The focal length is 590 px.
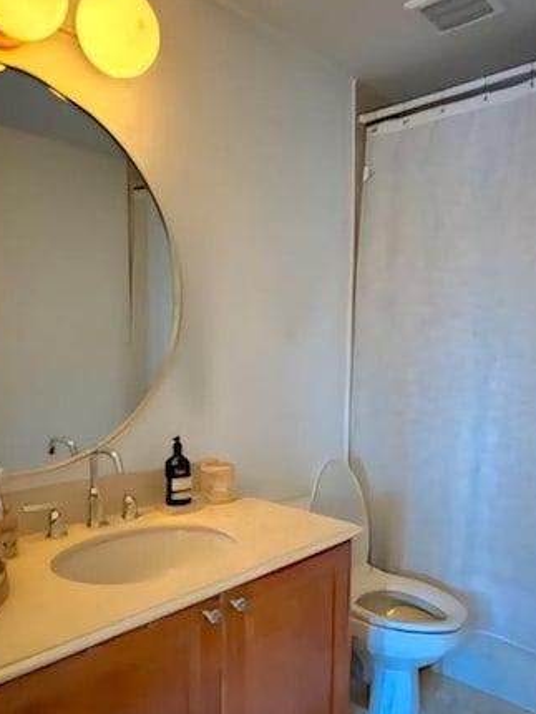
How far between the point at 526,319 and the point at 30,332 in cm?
150

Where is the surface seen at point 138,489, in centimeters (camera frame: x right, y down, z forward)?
(-36, 38, 162)

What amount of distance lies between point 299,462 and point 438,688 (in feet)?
3.28

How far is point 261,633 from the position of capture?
126 cm

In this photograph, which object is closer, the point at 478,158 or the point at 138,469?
the point at 138,469

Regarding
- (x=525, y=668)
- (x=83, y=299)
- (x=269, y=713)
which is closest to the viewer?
(x=269, y=713)

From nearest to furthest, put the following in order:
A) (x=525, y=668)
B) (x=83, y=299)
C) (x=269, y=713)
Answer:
(x=269, y=713)
(x=83, y=299)
(x=525, y=668)

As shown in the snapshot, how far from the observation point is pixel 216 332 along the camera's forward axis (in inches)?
72.7

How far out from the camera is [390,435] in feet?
7.39

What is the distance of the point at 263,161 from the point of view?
1.99 m

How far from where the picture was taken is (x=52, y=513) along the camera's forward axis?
55.0 inches

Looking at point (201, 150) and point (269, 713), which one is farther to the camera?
point (201, 150)

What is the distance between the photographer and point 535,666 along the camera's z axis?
74.5 inches

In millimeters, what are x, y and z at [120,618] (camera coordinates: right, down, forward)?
(-255, 458, 984)

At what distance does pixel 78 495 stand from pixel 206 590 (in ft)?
1.74

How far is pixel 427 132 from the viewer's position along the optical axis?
2177 mm

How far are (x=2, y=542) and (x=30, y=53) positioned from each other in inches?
43.1

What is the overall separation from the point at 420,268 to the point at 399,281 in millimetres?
97

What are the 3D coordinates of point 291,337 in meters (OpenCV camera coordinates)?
(0.09, -0.05, 2.11)

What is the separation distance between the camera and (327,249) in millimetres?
2247

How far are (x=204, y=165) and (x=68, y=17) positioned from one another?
47 centimetres

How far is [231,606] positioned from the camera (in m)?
1.18
